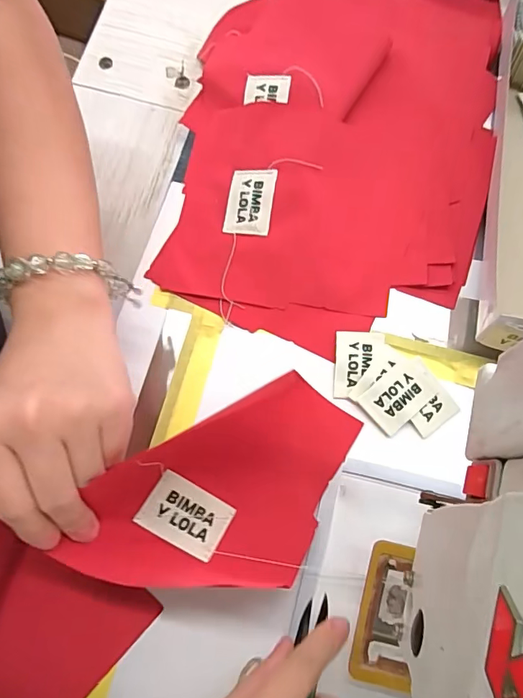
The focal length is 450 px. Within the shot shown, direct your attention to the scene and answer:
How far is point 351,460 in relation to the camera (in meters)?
0.298

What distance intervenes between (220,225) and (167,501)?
20.3 cm

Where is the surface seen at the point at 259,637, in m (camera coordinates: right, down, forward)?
(0.000, 0.184, 0.269)

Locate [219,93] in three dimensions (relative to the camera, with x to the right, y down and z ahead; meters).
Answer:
(-0.028, -0.196, 0.379)

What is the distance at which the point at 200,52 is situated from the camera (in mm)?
422

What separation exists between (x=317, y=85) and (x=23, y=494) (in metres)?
0.335

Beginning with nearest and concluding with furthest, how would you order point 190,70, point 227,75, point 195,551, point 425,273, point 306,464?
1. point 195,551
2. point 306,464
3. point 425,273
4. point 227,75
5. point 190,70

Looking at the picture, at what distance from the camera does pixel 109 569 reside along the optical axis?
0.243m

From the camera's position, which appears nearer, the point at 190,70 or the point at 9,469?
the point at 9,469

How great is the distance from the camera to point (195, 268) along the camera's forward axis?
344 mm

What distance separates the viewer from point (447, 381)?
31.0cm

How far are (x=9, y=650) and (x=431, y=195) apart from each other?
0.431 metres

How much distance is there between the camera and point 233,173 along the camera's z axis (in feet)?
1.175

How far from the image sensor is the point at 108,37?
0.442 meters

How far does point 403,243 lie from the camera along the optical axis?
0.338 m

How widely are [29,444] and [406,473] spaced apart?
0.223 meters

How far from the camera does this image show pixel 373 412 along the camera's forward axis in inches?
11.99

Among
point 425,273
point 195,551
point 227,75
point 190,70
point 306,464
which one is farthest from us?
point 190,70

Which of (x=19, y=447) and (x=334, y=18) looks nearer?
(x=19, y=447)

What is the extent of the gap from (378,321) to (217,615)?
0.229 m

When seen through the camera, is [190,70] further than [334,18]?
Yes

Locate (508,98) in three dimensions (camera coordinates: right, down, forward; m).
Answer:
(0.212, -0.209, 0.379)

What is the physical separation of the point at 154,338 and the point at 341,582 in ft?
0.697
